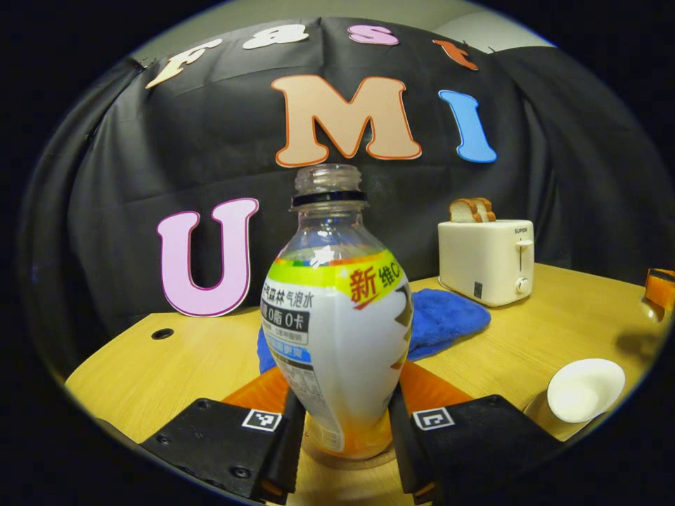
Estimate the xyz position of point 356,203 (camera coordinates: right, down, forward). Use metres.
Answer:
(0.008, -0.025, 0.097)

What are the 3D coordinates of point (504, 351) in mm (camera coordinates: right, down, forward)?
(232, 156, 222)

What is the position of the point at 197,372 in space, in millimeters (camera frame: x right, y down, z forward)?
(-231, 217, 262)

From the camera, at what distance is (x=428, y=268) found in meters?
0.634

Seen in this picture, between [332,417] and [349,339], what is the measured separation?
0.064m

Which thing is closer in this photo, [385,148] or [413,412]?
[413,412]

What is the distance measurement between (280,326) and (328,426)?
8.6 cm

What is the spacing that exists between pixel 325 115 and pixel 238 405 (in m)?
0.672

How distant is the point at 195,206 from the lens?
1.735ft

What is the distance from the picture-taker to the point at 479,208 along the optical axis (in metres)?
0.412

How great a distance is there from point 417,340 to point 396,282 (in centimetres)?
21.6

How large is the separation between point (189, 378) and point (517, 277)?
60.7 centimetres

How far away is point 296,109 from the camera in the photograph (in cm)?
50.0

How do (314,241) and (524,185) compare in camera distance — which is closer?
(314,241)

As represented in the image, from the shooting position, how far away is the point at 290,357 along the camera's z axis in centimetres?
8.1

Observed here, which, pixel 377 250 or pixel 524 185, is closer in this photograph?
pixel 377 250

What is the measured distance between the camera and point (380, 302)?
0.261 ft

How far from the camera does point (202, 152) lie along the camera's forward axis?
498 millimetres

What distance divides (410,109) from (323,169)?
66.8cm

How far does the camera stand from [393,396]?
0.093 metres

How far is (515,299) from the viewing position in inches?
13.01
